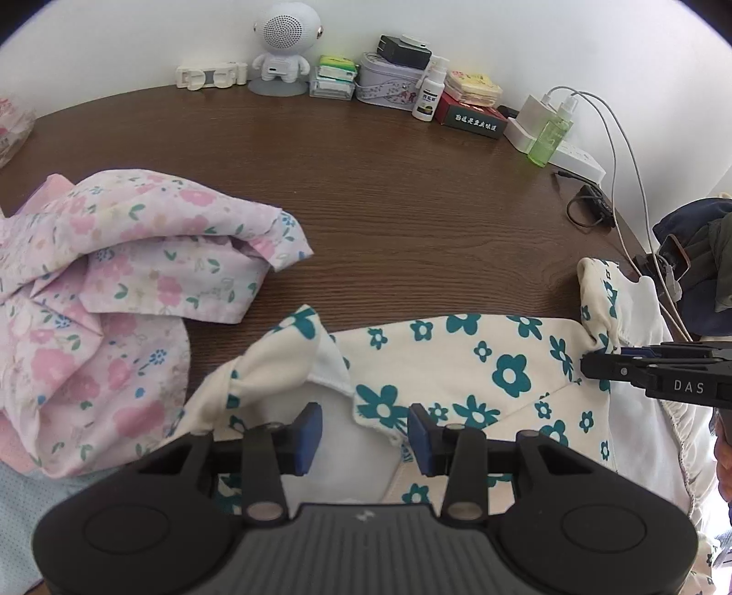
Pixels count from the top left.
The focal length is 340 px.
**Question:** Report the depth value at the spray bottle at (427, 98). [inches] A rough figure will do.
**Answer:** That's 14in.

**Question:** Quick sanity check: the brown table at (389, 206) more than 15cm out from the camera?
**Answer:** yes

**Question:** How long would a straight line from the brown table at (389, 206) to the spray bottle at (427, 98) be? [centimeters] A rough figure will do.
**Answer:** roughly 22cm

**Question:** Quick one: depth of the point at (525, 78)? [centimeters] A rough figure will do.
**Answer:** 41cm or so.

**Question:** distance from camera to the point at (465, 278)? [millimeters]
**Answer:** Its depth is about 250mm.

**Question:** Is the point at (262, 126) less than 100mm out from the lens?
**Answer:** no

